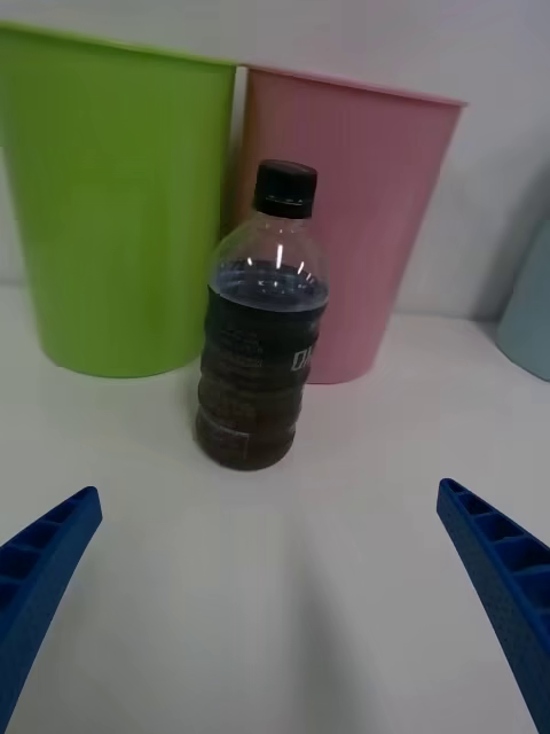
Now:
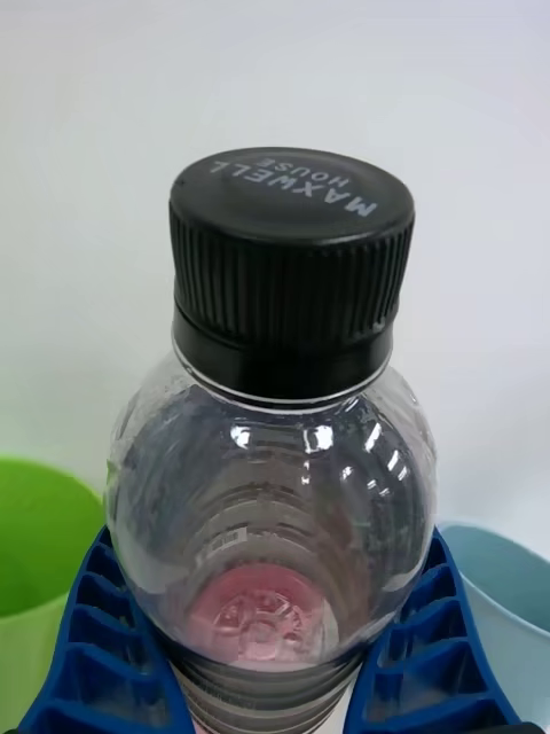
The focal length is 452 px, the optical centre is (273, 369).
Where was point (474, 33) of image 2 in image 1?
out of view
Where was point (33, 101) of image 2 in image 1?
out of view
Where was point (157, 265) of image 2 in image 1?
out of view
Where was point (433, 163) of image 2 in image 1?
out of view
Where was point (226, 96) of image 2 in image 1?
out of view
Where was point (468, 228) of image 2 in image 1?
out of view
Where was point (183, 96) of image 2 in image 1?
out of view
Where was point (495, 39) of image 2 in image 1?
out of view
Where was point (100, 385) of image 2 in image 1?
out of view
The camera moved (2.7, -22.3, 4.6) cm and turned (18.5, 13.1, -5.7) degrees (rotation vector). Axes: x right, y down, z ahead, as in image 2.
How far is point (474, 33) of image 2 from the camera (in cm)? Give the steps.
Match in image 1: out of view, so can't triangulate
Estimated depth ≈ 34.9 cm
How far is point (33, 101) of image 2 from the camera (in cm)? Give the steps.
Match in image 1: out of view, so can't triangulate
Estimated depth ≈ 29.5 cm
